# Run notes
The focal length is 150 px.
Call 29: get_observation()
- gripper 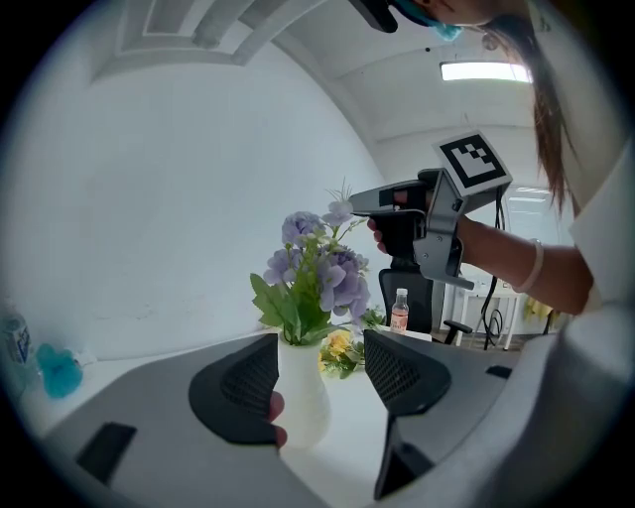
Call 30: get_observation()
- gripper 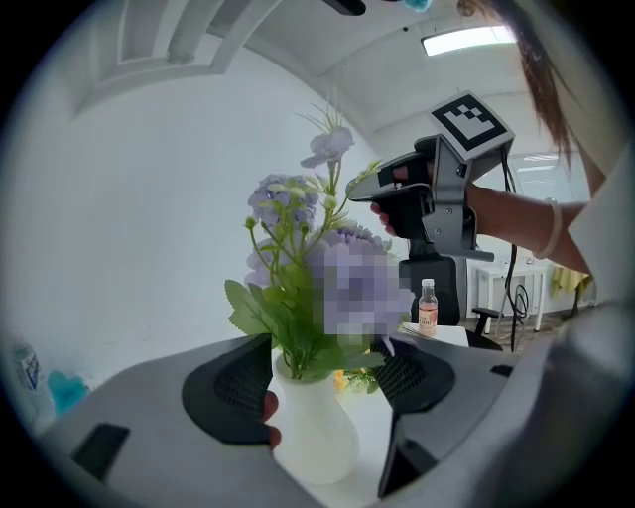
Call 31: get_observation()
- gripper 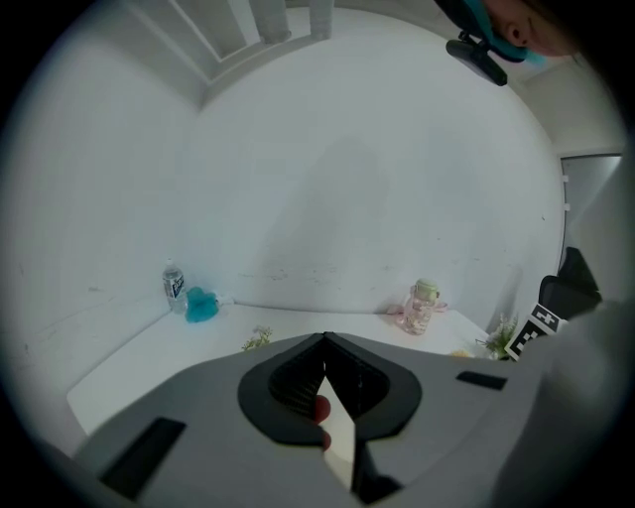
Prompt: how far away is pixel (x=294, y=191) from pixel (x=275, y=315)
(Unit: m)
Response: 0.44

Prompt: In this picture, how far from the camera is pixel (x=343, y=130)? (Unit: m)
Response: 0.41

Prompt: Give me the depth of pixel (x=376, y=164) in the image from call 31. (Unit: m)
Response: 0.44

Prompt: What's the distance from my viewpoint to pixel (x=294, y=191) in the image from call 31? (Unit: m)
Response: 0.46

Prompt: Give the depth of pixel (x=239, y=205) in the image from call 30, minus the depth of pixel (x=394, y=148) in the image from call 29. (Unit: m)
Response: -1.78

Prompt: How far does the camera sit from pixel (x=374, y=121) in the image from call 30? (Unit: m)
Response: 1.98

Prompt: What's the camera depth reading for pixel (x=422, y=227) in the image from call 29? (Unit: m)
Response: 0.16

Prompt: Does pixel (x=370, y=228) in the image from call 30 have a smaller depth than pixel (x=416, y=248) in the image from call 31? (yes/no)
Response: No

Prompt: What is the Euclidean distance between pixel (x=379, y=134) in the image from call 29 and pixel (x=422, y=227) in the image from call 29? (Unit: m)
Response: 3.10

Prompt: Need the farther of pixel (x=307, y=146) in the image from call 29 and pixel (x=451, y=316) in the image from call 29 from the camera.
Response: pixel (x=451, y=316) in the image from call 29

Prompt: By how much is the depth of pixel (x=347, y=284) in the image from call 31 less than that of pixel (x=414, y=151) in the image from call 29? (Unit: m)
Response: 1.56

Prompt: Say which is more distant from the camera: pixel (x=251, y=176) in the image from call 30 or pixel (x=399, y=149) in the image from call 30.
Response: pixel (x=399, y=149) in the image from call 30

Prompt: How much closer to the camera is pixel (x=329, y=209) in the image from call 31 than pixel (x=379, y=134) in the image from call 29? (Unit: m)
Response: 1.69

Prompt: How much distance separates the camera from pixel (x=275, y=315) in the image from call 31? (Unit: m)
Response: 0.51

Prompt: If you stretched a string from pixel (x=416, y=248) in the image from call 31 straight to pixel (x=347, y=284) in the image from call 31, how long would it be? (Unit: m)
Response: 0.29

